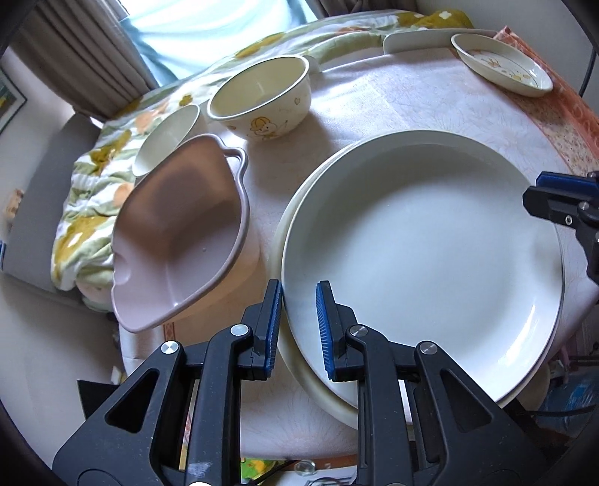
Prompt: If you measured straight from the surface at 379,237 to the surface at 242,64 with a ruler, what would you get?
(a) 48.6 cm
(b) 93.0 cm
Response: (b) 93.0 cm

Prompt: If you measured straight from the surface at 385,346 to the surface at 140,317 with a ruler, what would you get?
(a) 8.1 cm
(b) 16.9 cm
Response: (b) 16.9 cm

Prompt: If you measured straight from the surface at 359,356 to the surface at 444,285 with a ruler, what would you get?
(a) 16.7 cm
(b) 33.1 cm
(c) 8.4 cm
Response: (c) 8.4 cm

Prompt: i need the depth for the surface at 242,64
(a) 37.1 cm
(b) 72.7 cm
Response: (b) 72.7 cm

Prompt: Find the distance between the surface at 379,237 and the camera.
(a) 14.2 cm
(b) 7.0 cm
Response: (a) 14.2 cm

